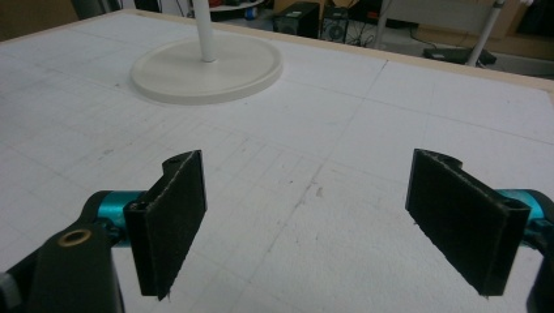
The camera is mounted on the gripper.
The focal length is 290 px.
[request] Which one is more in the foreground, point [88, 104] or point [527, 278]?
[reply] point [527, 278]
[request] Which is closer to the camera if you compare point [531, 251] and point [97, 155]?
[reply] point [531, 251]
[request] What's the z-distance of point [422, 286] from the camera in centimeters? Roughly is fine.
[reply] 17
[request] Estimate depth: point [238, 271]. I need it in centimeters. Roughly is fine.
[reply] 18
[request] If you measured straight from point [88, 104] to point [238, 271] with a ruler, what would you get in centimeters? Roughly is fine.
[reply] 28
[request] Along the viewing direction, how far away is point [324, 194] in centimeters? Roughly is fine.
[reply] 22
